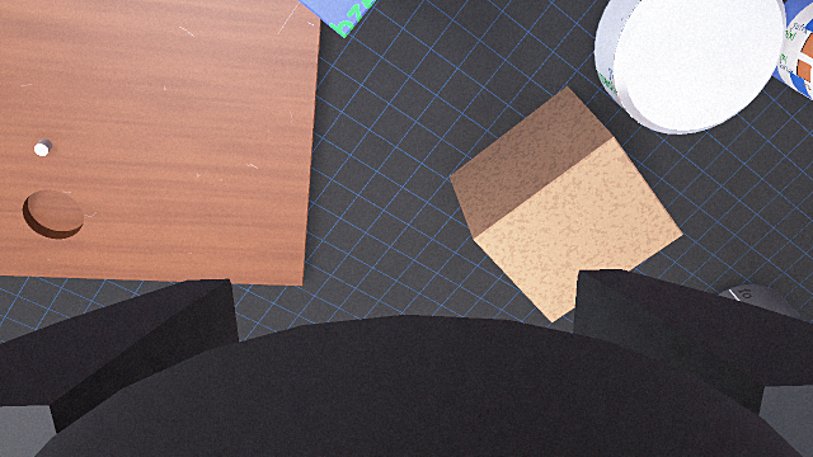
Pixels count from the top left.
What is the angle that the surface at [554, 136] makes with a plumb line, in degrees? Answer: 0°
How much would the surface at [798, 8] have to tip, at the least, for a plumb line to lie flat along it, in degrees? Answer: 0°
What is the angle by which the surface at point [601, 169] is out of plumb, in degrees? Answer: 90°
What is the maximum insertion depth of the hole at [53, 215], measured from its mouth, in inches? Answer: 0.3 inches
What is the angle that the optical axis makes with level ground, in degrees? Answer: 58°
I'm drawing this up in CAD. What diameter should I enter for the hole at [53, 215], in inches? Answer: 1.1 inches
